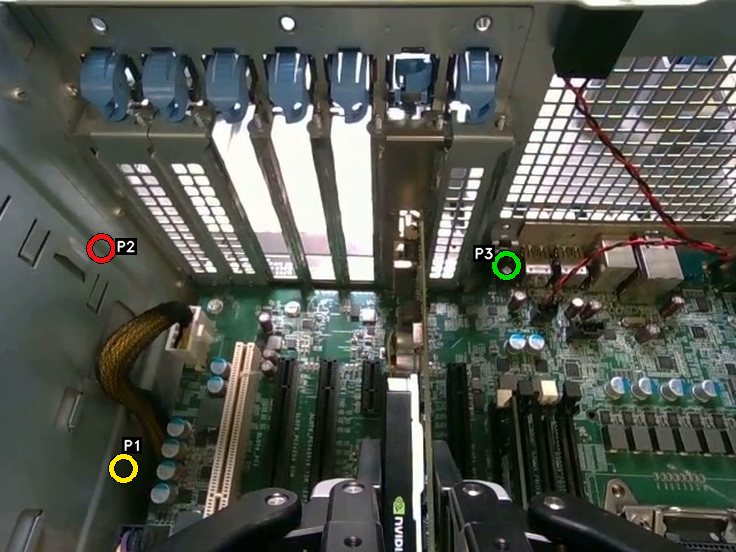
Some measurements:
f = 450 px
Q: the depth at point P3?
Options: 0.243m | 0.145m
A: 0.243m
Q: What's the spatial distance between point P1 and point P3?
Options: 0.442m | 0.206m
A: 0.206m
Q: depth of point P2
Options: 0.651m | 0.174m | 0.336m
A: 0.174m
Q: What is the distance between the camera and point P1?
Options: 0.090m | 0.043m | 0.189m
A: 0.189m
